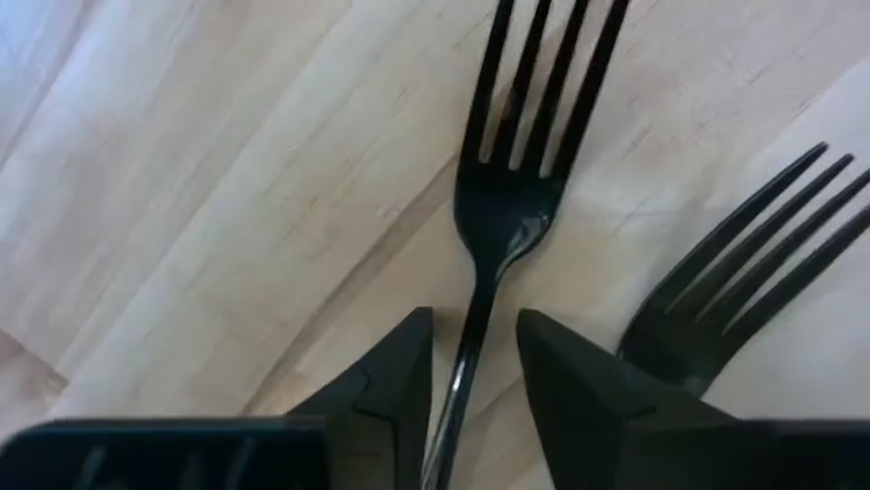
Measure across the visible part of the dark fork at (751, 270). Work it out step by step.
Real span ≈ 2.0 cm
Edges: (712, 231), (785, 304)
Apparent span = √((785 − 712)² + (304 − 231)²) = 103 px
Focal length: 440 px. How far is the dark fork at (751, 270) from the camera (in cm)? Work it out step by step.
Depth = focal length × real span / apparent span = 440 × 2.0 / 103 = 8.5 cm
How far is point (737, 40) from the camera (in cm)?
7.7
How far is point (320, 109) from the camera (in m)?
0.086
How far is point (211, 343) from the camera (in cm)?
10.2
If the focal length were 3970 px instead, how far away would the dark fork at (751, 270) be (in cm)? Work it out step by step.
Depth = focal length × real span / apparent span = 3970 × 2.0 / 103 = 77.1 cm
